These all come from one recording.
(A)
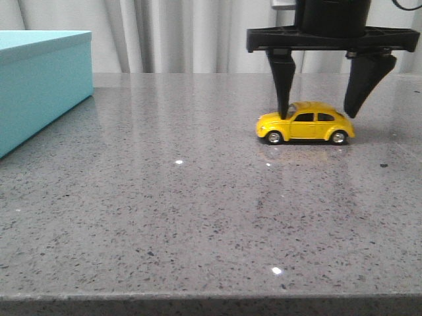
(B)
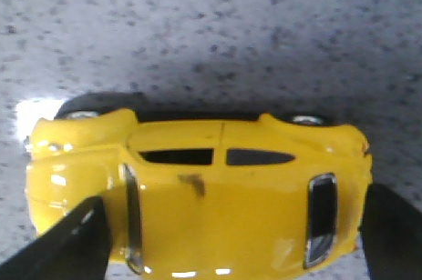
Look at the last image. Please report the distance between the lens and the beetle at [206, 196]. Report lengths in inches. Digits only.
4.3

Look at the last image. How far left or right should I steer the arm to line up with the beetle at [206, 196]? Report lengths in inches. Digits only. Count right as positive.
-0.4

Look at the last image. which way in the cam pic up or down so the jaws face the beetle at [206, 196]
up

